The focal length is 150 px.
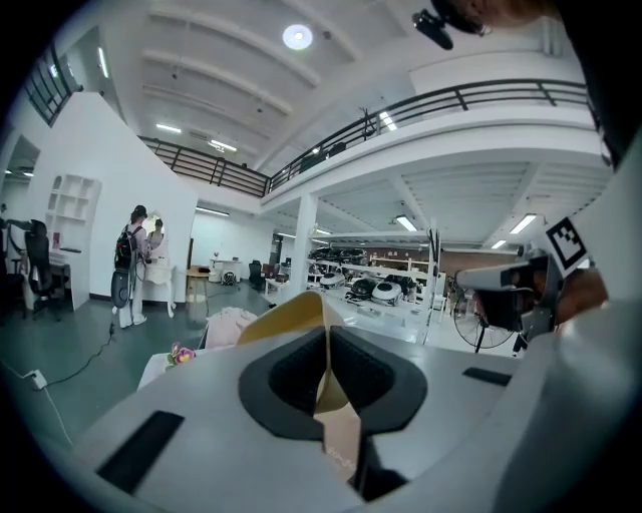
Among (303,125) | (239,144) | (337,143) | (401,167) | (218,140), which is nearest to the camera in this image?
(401,167)

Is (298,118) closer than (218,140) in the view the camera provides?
Yes

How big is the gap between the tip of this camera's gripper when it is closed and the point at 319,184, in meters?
2.612

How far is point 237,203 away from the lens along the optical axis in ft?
12.704

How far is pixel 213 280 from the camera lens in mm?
4297

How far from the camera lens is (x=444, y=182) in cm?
188.3

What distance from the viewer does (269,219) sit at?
18.741ft

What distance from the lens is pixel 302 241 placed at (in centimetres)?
262.3

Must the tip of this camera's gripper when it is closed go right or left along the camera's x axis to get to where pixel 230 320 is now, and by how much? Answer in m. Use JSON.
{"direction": "left", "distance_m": 0.477}

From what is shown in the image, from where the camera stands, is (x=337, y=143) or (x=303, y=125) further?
(x=303, y=125)

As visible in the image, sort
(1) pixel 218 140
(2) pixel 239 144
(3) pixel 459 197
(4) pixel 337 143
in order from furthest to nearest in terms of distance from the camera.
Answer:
(2) pixel 239 144, (1) pixel 218 140, (4) pixel 337 143, (3) pixel 459 197

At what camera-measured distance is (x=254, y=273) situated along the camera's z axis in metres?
5.090

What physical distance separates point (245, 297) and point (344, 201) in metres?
3.409

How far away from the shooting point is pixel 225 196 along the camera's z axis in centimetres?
361.1

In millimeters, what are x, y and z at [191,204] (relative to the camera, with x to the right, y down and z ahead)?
(-2319, -879, 2066)

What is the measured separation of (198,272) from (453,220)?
5640 millimetres

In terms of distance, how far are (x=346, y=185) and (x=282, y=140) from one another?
399.3cm

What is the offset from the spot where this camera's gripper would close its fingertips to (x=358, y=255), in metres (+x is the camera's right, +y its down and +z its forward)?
(0.472, -0.042, 1.974)

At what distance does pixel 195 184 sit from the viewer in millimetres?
3000

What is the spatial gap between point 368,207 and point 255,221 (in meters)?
4.055

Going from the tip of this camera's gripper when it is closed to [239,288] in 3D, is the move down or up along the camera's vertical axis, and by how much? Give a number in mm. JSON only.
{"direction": "down", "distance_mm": 953}

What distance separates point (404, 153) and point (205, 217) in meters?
5.429

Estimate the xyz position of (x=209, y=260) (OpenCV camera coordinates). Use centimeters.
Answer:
(-375.3, 15.8, 425.0)

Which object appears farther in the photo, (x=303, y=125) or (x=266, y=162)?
(x=266, y=162)

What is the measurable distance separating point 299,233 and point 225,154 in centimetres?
660.2

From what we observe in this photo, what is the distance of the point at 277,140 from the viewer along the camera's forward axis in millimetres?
4600

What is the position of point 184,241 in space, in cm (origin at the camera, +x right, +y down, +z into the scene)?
(-239.9, -22.7, 204.4)
